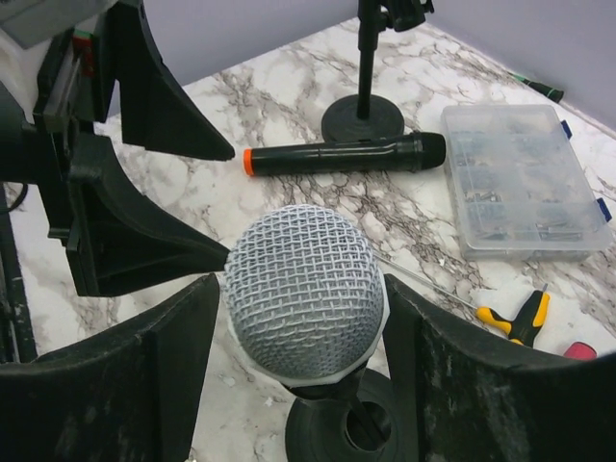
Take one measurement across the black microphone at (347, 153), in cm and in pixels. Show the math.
Physical span ~ 23.9 cm
Edges: (243, 157), (444, 151)
Span in the image = sqrt((444 - 243)**2 + (157 - 151)**2) = 201 px
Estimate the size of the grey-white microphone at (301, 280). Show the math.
Physical span ~ 5.8 cm
Edges: (286, 207), (324, 384)
Span in the image = sqrt((324 - 286)**2 + (384 - 207)**2) = 181 px
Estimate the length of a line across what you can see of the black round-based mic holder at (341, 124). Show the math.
Physical span ~ 10.6 cm
Edges: (323, 119), (403, 116)
Span in the image = sqrt((403 - 323)**2 + (119 - 116)**2) = 80 px
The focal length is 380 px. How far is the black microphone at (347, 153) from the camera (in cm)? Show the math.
Depth = focal length * physical span / span in the image = 380 * 23.9 / 201 = 45.2 cm
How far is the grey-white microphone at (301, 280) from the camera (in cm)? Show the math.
Depth = focal length * physical span / span in the image = 380 * 5.8 / 181 = 12.2 cm
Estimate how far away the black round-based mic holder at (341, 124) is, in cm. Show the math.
Depth = focal length * physical span / span in the image = 380 * 10.6 / 80 = 50.4 cm
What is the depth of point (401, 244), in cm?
41.4
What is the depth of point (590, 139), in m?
0.485
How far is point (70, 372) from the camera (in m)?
0.060
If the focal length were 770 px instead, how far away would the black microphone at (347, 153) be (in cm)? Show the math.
Depth = focal length * physical span / span in the image = 770 * 23.9 / 201 = 91.6 cm
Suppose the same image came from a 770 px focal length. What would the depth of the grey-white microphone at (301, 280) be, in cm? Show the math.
Depth = focal length * physical span / span in the image = 770 * 5.8 / 181 = 24.7 cm
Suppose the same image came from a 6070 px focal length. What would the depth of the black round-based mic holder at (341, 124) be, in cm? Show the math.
Depth = focal length * physical span / span in the image = 6070 * 10.6 / 80 = 804.3 cm
